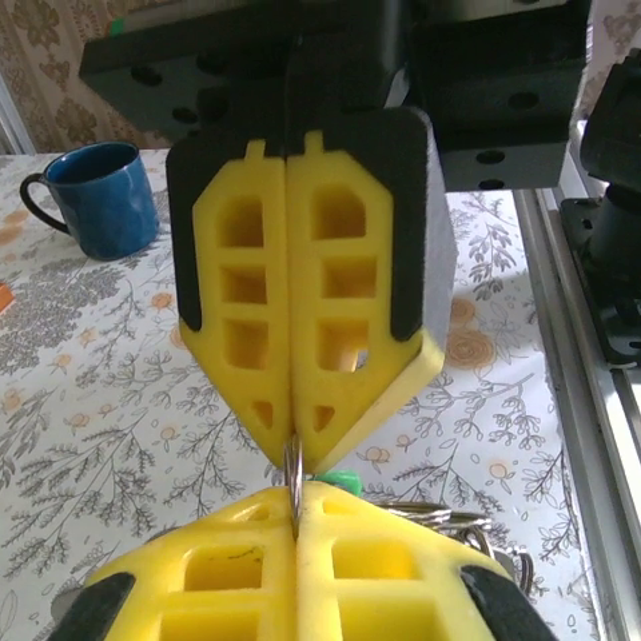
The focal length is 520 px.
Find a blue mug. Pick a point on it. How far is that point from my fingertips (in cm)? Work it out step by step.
Where the fingertips would meet: at (297, 511), depth ≈ 9.4 cm
Blue mug: at (98, 183), depth ≈ 44.4 cm
Forward = object depth − fingertip depth = 44.4 − 9.4 = 35.0 cm
Right of the fingertips ≈ -16.4 cm
Down from the fingertips ≈ -15.2 cm
Total distance = √(forward² + right² + down²) = √(35.0² + (-16.4)² + (-15.2)²) = 41.5 cm
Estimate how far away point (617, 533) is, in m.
0.258
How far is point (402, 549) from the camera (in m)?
0.070
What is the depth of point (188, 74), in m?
0.107
